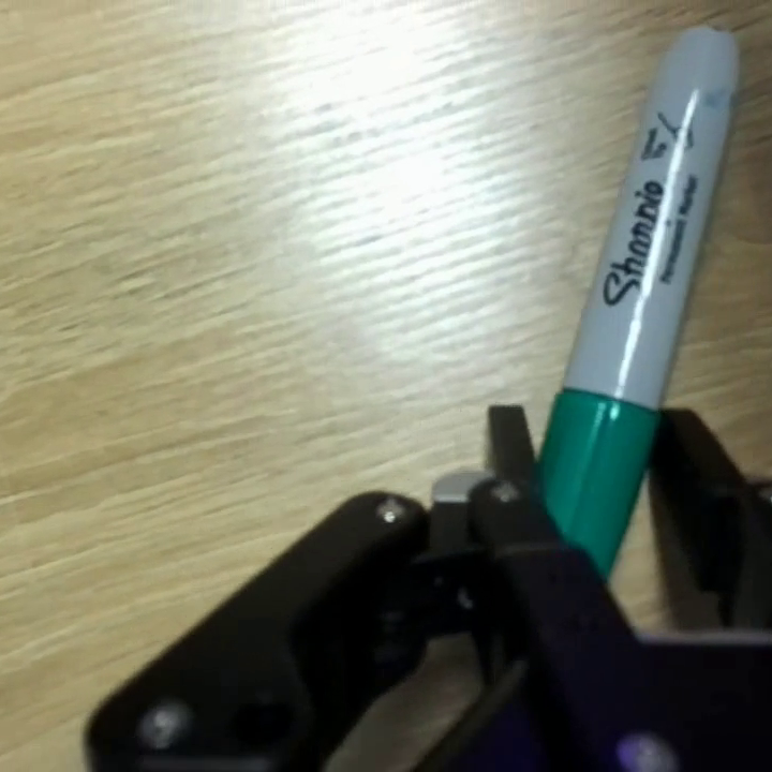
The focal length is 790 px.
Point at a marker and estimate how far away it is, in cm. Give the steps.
Pixel: (600, 432)
Endpoints: (594, 283), (683, 308)
Size in pixels = √((683 − 594)² + (308 − 283)²) = 92 px
Actual size ≈ 1.9 cm
Depth = focal length × actual size ÷ size in pixels = 790 × 1.9 ÷ 92 = 16.3 cm
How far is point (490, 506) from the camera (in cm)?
12.3
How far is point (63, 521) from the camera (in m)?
0.173
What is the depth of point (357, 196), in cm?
18.1
